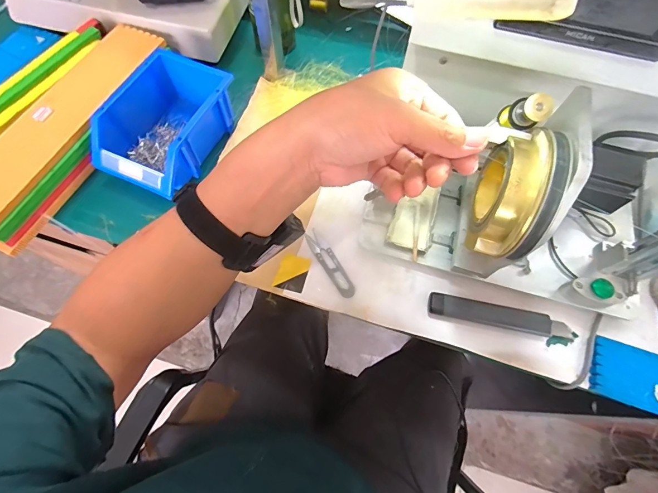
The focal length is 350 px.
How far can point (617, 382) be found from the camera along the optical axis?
0.395m

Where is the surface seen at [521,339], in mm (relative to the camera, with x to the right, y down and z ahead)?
(232, 112, 423)

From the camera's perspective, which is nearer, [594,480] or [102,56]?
[102,56]

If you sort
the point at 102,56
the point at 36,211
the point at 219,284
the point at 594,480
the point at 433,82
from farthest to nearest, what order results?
the point at 594,480, the point at 102,56, the point at 36,211, the point at 433,82, the point at 219,284

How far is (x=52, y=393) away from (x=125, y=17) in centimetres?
56.8

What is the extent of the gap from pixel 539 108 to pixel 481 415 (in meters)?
1.034

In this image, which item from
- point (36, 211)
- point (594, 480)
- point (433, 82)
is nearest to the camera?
point (433, 82)

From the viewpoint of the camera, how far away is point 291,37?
59.4cm

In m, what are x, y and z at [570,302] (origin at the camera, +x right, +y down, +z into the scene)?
(0.292, 0.068, 0.424)

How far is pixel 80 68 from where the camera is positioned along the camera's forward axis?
52.5cm

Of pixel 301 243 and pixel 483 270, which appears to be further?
pixel 301 243

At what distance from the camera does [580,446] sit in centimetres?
102.3

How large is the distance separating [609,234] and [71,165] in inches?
28.18

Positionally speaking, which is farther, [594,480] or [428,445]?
[594,480]

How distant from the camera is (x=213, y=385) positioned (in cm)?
57.0

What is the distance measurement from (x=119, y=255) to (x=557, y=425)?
1275 mm

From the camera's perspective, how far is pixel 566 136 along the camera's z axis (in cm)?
29.2

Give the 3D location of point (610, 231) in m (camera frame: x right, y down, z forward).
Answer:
(0.369, -0.020, 0.459)

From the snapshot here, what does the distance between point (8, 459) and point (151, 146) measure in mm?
412

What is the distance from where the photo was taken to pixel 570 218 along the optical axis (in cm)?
47.4

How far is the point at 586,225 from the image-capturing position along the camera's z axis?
0.467 m

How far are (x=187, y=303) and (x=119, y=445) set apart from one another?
0.302 metres

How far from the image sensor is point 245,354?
59.6cm
